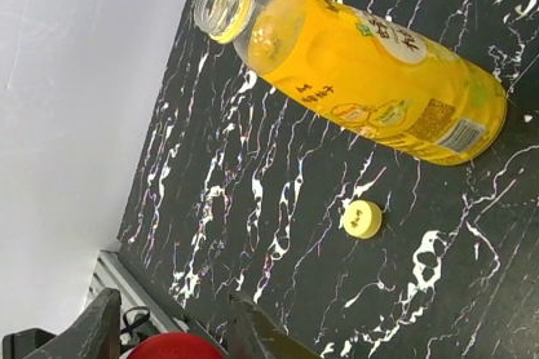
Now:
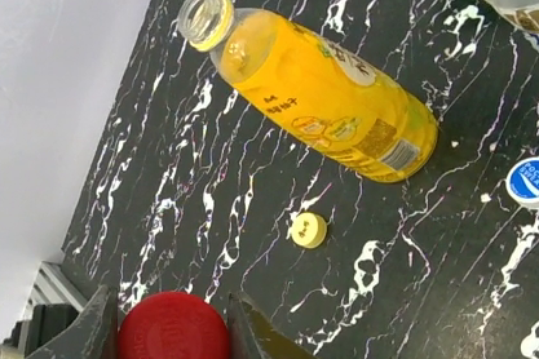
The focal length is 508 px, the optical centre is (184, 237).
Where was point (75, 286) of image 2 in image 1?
[132, 274]
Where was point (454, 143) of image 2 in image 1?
[527, 118]
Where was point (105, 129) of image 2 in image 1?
[153, 114]
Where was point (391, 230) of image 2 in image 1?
[453, 219]
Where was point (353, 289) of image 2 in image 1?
[412, 284]
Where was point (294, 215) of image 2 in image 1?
[346, 202]
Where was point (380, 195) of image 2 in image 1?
[441, 180]
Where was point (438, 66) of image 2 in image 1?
[508, 27]
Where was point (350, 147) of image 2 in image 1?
[401, 132]
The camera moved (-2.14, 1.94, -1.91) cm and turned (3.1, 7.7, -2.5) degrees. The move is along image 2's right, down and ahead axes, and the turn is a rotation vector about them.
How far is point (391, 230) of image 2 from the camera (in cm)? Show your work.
Match in image 1: (453, 219)
Lens distortion: small
Without the rotation = (453, 219) rotated by (-3.1, -7.7, 2.5) degrees = (371, 256)
Parallax in y = 256 − 230 = 26 px
Pixels from centre = 256 − 237 = 19 px
Depth = (focal length × move down − pixels from centre × move ahead) / parallax = (508 × 1.94 − 19 × (-1.91)) / 26 = (985.52 − (-36.29)) / 26 = 1021.81 / 26 = 39.3 cm
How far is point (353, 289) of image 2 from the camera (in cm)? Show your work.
Match in image 1: (412, 284)
Lens distortion: small
Without the rotation = (412, 284) rotated by (-3.1, -7.7, 2.5) degrees = (333, 317)
Parallax in y = 317 − 289 = 28 px
Pixels from centre = 317 − 237 = 80 px
Depth = (focal length × move down − pixels from centre × move ahead) / parallax = (508 × 1.94 − 80 × (-1.91)) / 28 = (985.52 − (-152.8)) / 28 = 1138.32 / 28 = 40.7 cm
